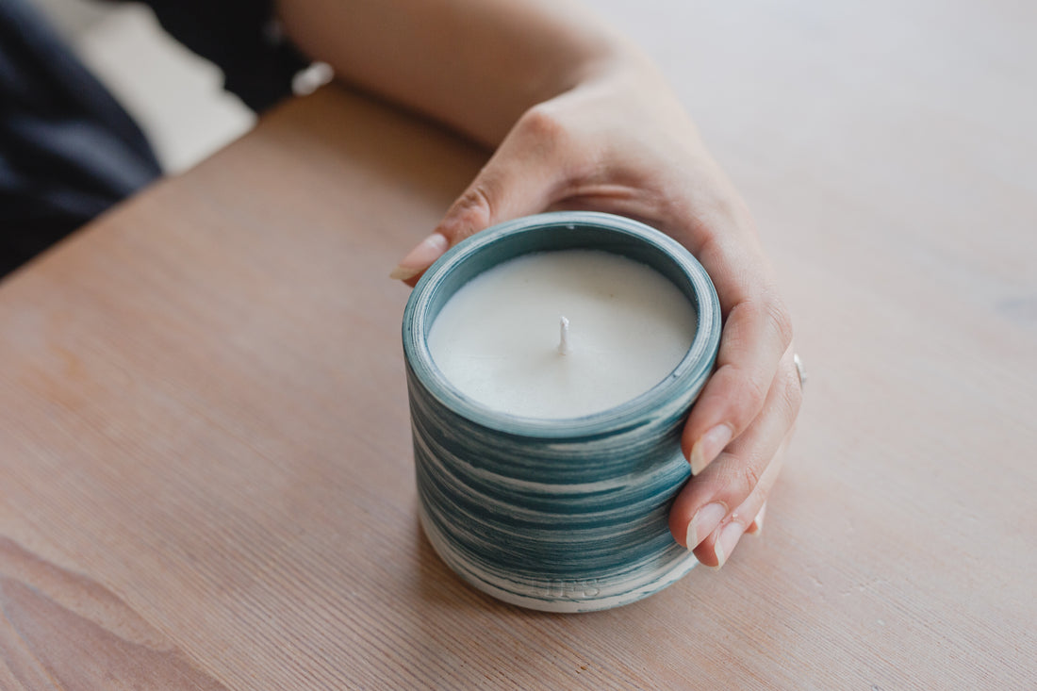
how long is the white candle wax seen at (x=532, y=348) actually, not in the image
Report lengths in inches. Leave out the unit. 2.8
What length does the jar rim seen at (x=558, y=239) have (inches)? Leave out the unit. 3.3
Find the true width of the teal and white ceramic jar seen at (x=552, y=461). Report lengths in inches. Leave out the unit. 2.7
